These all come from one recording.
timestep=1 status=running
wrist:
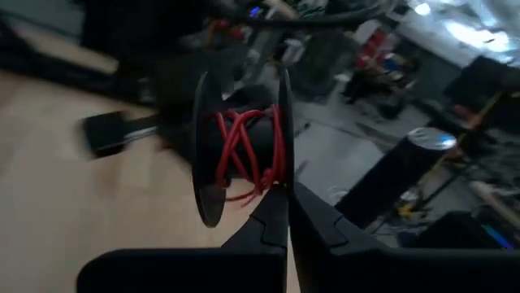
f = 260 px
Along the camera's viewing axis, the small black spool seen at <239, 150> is 12.4 centimeters out.
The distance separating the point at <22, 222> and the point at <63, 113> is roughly 21.9 centimeters.
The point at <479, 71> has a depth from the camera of 215.6 centimeters.
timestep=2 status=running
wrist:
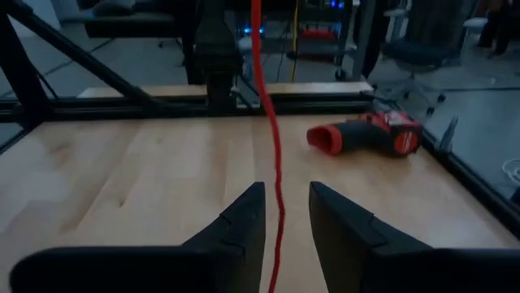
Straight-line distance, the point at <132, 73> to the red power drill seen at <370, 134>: 319.8 centimeters.
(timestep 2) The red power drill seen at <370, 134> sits 42.3 centimeters from the camera.
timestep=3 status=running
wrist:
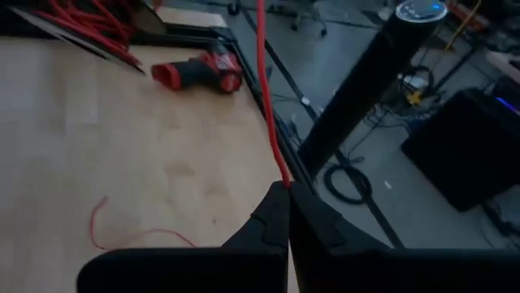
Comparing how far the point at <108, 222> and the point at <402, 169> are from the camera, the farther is the point at <402, 169>.
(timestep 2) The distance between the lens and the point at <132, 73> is 302.1 centimeters.
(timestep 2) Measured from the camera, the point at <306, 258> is 28.1 centimeters away.
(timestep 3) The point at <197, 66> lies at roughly 52.1 centimeters from the camera.
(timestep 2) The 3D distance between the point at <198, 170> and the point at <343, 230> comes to 35.3 centimeters.
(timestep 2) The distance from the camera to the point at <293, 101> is 58.6 centimeters.
